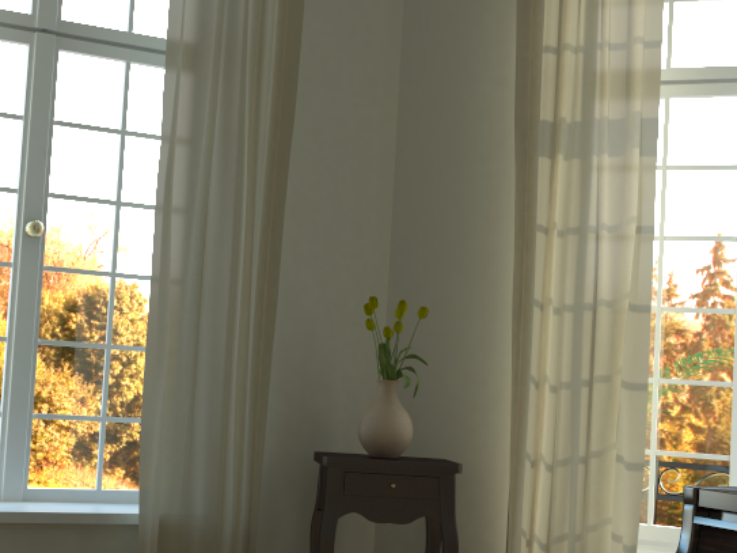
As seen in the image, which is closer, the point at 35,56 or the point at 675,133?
the point at 35,56

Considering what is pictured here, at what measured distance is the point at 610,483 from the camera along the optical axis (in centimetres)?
462

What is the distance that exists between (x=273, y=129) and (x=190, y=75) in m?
0.39

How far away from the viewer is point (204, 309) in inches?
175

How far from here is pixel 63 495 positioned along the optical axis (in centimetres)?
461

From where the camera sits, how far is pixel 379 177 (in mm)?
5026

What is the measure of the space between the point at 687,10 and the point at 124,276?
2.55 m

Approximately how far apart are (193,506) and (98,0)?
206 centimetres

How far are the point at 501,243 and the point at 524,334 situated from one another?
1.35 feet

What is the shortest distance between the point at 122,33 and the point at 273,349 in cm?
142

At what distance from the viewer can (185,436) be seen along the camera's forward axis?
441 centimetres

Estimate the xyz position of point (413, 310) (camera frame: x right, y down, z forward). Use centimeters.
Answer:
(18, 14, 498)

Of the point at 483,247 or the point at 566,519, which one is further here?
the point at 483,247

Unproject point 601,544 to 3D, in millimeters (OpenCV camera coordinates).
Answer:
(873, 1006, 4600)

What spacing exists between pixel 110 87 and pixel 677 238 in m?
2.38

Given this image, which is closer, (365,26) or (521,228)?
(521,228)

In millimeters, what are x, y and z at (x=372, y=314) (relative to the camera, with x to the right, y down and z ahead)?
(15, 157, 4975)

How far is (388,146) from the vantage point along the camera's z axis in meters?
5.06

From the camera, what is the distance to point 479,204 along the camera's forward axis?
4.95 metres

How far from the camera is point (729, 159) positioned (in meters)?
5.01

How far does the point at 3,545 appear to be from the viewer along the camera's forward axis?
4.19 metres
